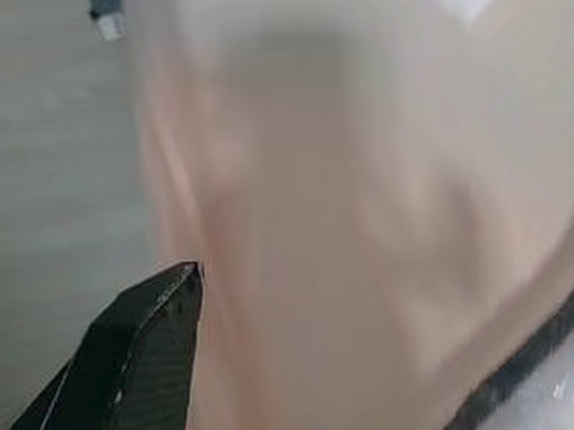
> Estimate depth: the spot at x=117, y=371. Give it in inches. Just the number.
3.2
> Can you tell how far the spot at x=549, y=18 is from the camera, in inches? Just the number.
11.3
> If you measured straight from the spot at x=533, y=111 to the spot at x=85, y=68 with a ruler, what would you get, in inches? Just the number.
26.3
> From the spot at x=361, y=142, how far is the spot at x=117, y=371, in inches? Just the number.
7.3
